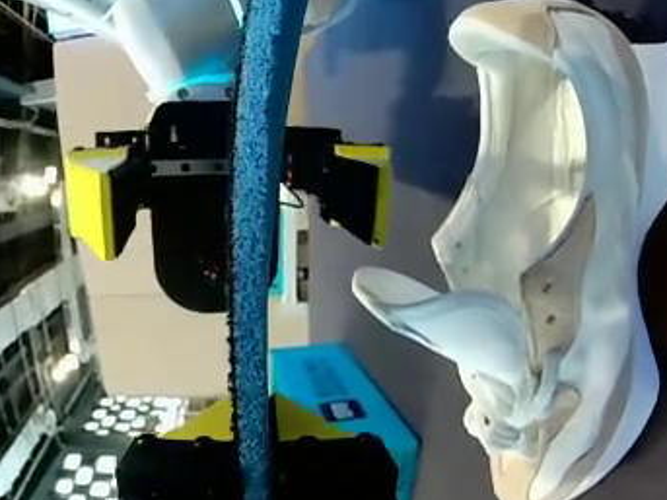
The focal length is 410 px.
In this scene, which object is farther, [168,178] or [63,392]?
[63,392]

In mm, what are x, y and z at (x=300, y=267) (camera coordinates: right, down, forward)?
(-149, 80, 1869)

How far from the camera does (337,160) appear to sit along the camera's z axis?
168 mm

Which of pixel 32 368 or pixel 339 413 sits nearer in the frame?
pixel 339 413

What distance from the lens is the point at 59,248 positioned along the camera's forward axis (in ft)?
19.691

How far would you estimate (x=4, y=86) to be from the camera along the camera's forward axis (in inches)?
163.62

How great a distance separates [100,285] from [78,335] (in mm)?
5059

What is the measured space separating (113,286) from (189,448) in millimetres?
2546

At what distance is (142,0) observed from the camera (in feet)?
0.835

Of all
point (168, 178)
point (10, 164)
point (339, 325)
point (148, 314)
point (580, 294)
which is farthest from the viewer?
point (10, 164)

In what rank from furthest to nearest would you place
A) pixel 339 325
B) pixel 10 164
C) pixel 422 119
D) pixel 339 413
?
1. pixel 10 164
2. pixel 339 325
3. pixel 339 413
4. pixel 422 119

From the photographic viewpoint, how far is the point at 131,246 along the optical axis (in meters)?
2.188

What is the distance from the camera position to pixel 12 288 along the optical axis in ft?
15.579

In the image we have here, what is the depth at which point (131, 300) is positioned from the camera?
2.297 m

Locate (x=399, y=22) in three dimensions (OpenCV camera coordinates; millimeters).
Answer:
(92, -276, 449)

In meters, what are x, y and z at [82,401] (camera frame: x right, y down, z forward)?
(-4.191, 2.693, 5.770)

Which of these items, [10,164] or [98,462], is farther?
[98,462]

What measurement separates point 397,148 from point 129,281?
221.4cm

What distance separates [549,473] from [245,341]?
0.203 m

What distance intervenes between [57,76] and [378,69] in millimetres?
2030

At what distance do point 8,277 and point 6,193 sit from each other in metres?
1.271

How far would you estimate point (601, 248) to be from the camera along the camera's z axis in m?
0.134

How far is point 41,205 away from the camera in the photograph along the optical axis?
18.185ft
